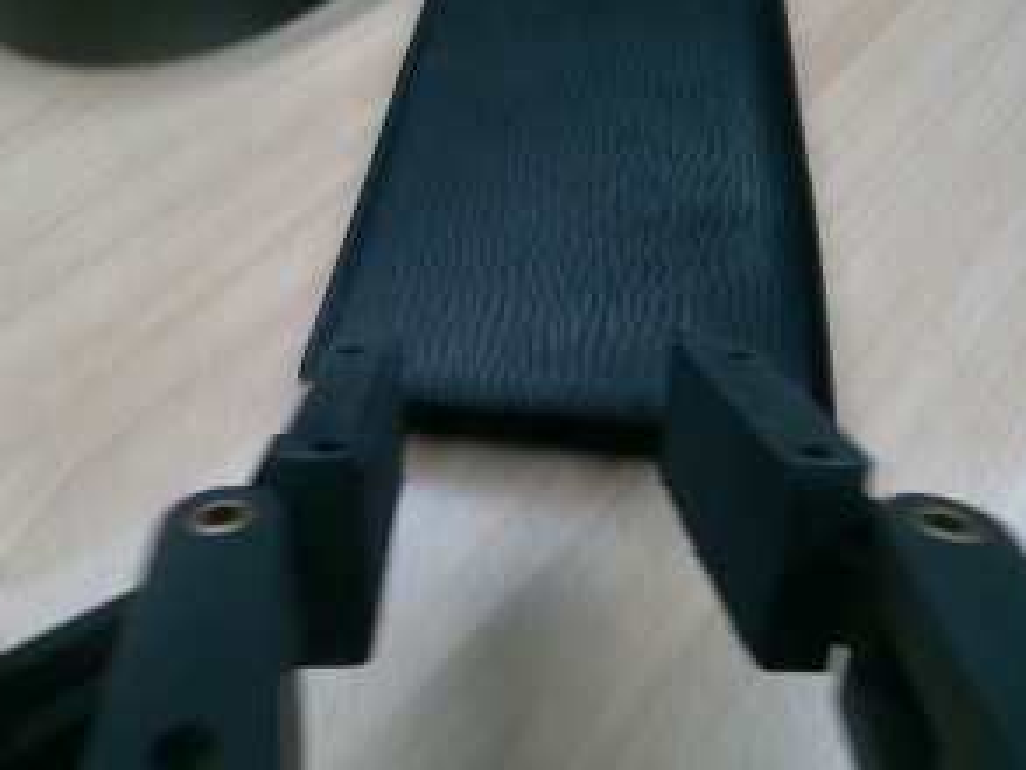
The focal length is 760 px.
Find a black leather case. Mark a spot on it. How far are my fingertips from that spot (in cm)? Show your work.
Where the fingertips would meet: at (527, 401), depth ≈ 11.4 cm
Black leather case: at (583, 218), depth ≈ 16.8 cm
Ahead = object depth − fingertip depth = 16.8 − 11.4 = 5.4 cm
Right of the fingertips ≈ 1.7 cm
Down from the fingertips ≈ -3.7 cm
Distance = √(ahead² + right² + down²) = √(5.4² + 1.7² + (-3.7)²) = 6.8 cm
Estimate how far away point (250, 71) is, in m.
0.22
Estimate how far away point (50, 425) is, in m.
0.16
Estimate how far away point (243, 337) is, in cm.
16.7
